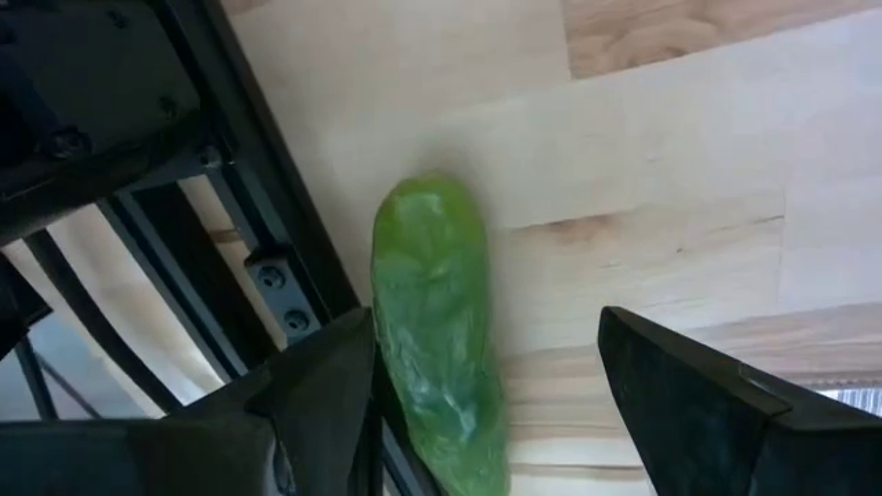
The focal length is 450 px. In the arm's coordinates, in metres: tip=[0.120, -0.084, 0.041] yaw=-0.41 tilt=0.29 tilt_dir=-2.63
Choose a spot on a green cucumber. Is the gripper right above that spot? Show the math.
Green cucumber: at (430, 263)
Where the gripper would land: (503, 216)
Gap right in the image ≈ -0.020 m
Gap up in the image ≈ -0.002 m
Image right, in the arm's axes = (cos(yaw), sin(yaw)) = (cos(-0.41), sin(-0.41)) = (0.917, -0.399)
Image up, in the arm's axes = (-sin(yaw), cos(yaw)) = (0.399, 0.917)
Move = gap right * image right + gap up * image up = -0.020 * (0.917, -0.399) + (-0.002) * (0.399, 0.917) = (-0.019, 0.006) m
Goal = tip + move = (0.120, -0.084) + (-0.019, 0.006) = (0.101, -0.078) m
Distance to move = sqrt((-0.019)^2 + 0.006^2) = 0.01992 m
Lined up (within 0.02 m)? 0.01992 < 0.02, so yes
